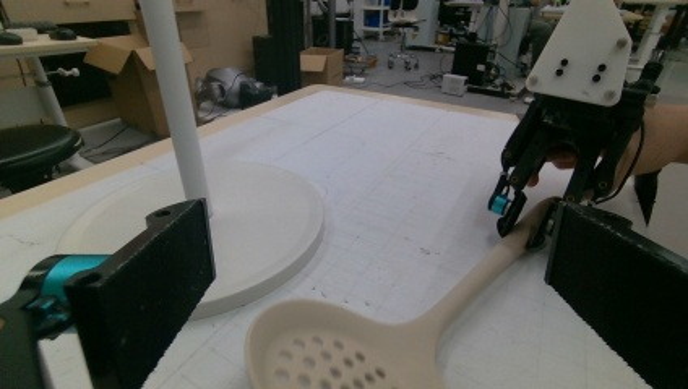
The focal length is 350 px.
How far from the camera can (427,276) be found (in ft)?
0.850

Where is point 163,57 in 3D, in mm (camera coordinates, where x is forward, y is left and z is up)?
(237, 123, 93)

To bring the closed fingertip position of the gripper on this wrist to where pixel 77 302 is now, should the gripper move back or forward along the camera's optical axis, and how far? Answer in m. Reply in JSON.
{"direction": "back", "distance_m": 0.060}

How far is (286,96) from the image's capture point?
718 mm

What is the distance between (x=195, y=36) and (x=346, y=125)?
2470 millimetres

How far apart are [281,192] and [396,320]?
0.170 metres

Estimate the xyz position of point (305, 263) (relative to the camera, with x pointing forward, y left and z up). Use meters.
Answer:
(0.266, 0.029, -0.052)

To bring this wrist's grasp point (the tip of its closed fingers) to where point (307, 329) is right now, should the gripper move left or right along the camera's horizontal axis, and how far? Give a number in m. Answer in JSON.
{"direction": "left", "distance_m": 0.031}

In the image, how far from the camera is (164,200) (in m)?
0.321

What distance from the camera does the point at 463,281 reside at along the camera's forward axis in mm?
241

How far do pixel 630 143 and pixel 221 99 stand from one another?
2477 millimetres

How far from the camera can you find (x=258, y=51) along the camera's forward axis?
274.5 cm

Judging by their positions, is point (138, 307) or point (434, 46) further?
point (434, 46)

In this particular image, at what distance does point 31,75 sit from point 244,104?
1.139 m

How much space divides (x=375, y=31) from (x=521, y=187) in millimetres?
4437

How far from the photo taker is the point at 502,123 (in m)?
0.559

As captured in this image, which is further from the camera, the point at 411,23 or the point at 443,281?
the point at 411,23

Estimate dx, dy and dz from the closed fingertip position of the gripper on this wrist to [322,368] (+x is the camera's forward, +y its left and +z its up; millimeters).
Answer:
(73, 21, -85)

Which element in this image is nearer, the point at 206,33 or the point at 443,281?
the point at 443,281

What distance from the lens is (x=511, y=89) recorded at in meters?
3.022

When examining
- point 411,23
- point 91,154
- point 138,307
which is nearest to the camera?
point 138,307

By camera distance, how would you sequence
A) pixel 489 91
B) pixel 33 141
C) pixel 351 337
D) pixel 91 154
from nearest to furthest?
pixel 351 337, pixel 33 141, pixel 91 154, pixel 489 91

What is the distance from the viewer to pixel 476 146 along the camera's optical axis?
0.473m

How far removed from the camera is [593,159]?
26.3 cm

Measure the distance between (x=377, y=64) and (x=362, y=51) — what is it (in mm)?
294

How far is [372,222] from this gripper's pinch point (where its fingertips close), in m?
0.205

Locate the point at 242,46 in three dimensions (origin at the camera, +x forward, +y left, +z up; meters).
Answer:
(2.902, 0.841, 1.230)
